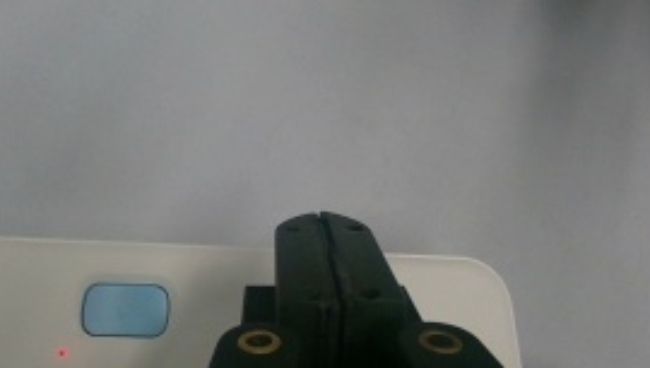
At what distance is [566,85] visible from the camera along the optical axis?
205mm

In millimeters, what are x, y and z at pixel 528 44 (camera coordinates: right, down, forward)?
(75, -52, 208)

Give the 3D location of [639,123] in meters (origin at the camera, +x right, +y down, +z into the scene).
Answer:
(0.115, -0.021, 0.207)

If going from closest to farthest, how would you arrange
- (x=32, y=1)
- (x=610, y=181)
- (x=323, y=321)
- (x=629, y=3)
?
(x=323, y=321)
(x=32, y=1)
(x=610, y=181)
(x=629, y=3)

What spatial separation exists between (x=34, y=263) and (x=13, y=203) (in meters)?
0.04

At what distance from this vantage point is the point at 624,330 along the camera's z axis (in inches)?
6.72

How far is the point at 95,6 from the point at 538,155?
15.7 centimetres

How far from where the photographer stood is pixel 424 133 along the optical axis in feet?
0.59

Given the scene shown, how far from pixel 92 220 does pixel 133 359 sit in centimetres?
5.3

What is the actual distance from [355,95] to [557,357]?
10.3 centimetres

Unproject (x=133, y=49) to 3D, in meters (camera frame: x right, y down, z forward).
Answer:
(-0.062, -0.043, 0.166)

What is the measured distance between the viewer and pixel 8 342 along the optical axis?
99 mm

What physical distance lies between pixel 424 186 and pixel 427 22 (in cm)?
6.6

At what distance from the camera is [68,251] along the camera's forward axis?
0.11 meters

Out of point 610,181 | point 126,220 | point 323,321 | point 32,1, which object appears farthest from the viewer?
point 610,181

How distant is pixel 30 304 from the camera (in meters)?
0.10

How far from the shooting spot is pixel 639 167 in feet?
0.65

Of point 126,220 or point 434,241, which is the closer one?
point 126,220

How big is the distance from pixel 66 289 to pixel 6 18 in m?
0.10

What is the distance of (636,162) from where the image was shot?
0.20m

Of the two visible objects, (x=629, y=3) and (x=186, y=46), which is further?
(x=629, y=3)

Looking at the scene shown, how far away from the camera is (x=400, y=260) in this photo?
0.420ft
